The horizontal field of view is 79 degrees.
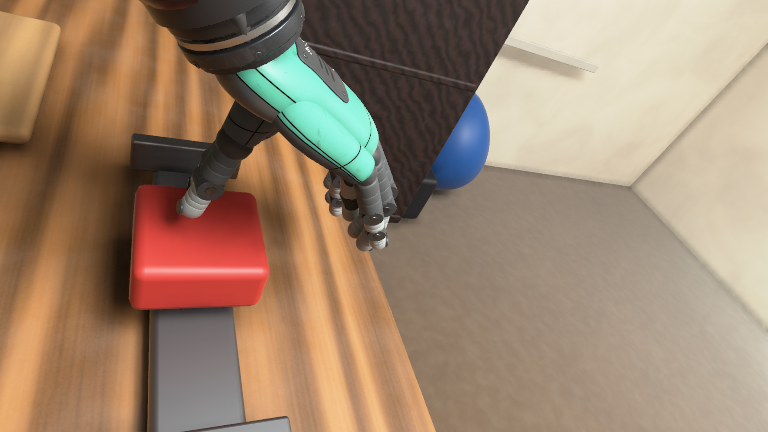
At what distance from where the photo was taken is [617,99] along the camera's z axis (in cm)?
250.7

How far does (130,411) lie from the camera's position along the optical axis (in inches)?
12.31

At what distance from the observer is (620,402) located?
1652mm

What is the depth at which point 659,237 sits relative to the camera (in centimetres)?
279.0

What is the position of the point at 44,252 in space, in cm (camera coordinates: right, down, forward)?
(-27.0, 2.9, 36.8)

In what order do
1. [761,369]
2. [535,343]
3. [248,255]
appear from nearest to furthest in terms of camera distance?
[248,255], [535,343], [761,369]

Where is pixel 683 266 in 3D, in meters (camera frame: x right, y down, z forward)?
(1.705, 0.287, 2.637)

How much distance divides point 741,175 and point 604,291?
126.0 centimetres

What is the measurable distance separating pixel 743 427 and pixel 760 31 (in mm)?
2012

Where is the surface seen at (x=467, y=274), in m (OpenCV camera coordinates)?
(0.329, 0.230, 1.825)

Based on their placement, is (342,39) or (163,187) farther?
(342,39)

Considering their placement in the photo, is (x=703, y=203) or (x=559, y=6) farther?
(x=703, y=203)

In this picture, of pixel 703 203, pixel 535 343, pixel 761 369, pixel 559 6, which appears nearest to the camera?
pixel 535 343

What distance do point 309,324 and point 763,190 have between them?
3.01 m

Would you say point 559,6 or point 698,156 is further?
point 698,156

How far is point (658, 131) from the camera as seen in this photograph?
2835 millimetres

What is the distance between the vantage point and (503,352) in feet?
5.25

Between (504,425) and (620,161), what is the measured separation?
2.16m

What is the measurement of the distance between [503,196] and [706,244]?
1.38 meters

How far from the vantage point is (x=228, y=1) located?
0.18 meters

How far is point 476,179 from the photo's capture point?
2.41 metres

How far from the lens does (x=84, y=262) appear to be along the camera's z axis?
376mm

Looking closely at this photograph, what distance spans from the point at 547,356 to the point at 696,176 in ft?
6.24
